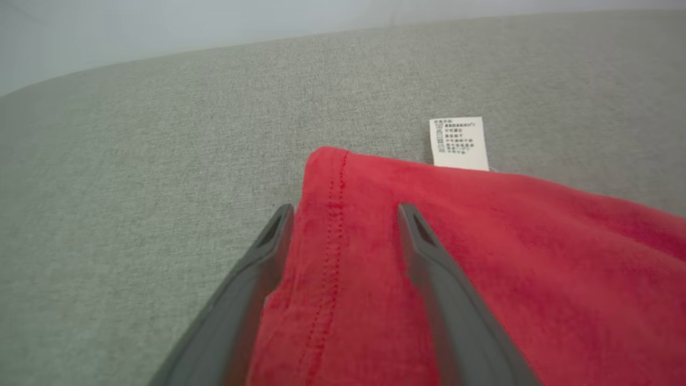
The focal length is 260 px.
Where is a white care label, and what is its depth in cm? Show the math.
Location: (458, 141)
Edges: (431, 146), (484, 143)
Span in pixels = sqrt((484 - 431)^2 + (146 - 143)^2) = 53 px
Physical span: about 2.7 cm
Depth = focal length * physical span / span in pixels = 260 * 2.7 / 53 = 13.2 cm
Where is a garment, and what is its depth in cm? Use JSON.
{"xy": [570, 255], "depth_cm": 9.6}
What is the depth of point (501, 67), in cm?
17.5
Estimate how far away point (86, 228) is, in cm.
12.5
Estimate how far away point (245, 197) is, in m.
0.127
